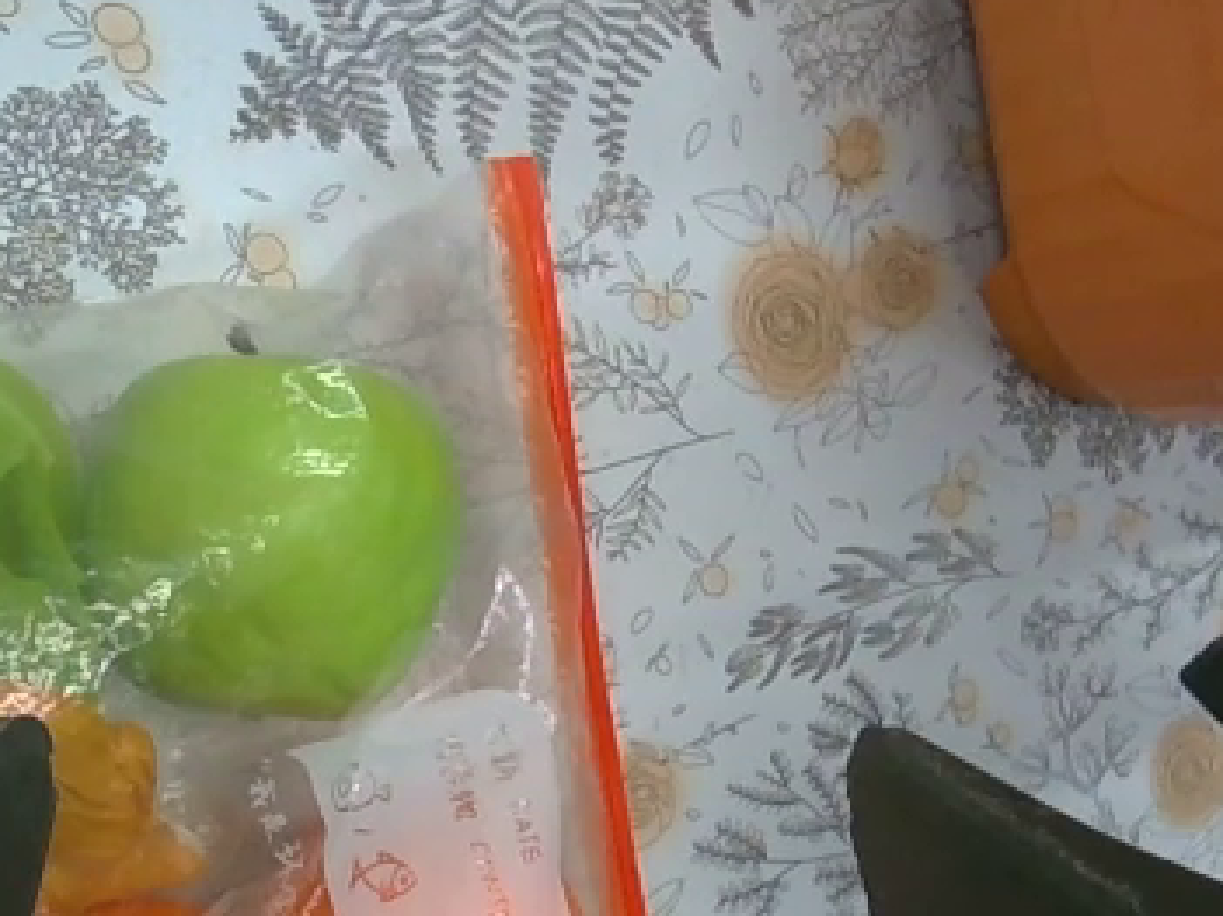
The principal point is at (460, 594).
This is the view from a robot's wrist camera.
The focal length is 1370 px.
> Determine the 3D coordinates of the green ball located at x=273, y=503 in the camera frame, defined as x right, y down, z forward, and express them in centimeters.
[-3.4, -1.6, 24.7]
